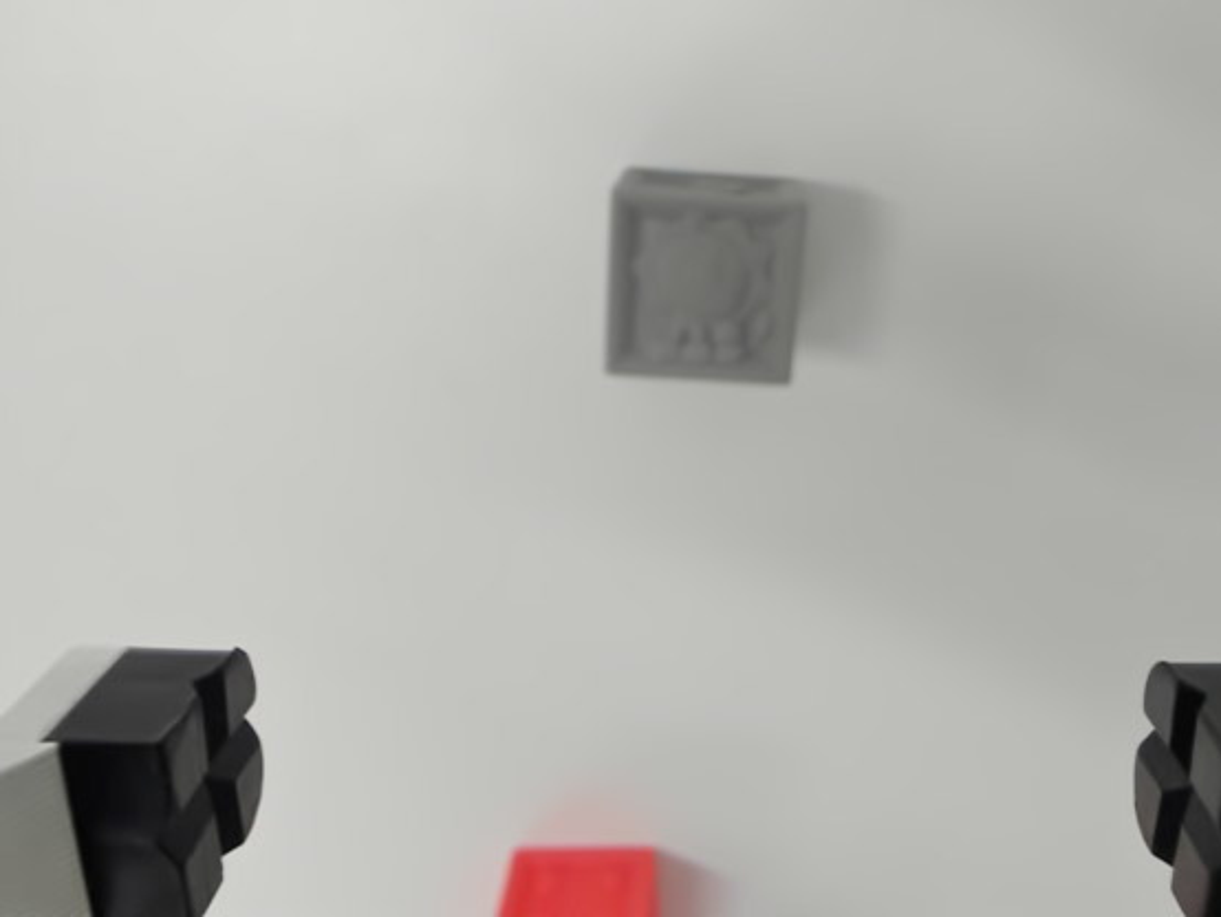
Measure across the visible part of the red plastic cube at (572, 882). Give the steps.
True size ≈ 5.4 cm
Edges: (508, 882), (655, 882)
Size in pixels = 655 − 508 = 147 px
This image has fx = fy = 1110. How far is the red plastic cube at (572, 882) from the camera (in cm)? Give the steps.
Depth = focal length × true size ÷ size in pixels = 1110 × 5.4 ÷ 147 = 40.8 cm
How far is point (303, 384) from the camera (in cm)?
37.4
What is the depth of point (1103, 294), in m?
0.366
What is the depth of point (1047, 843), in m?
0.423
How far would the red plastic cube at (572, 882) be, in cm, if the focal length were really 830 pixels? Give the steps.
Depth = focal length × true size ÷ size in pixels = 830 × 5.4 ÷ 147 = 30.5 cm
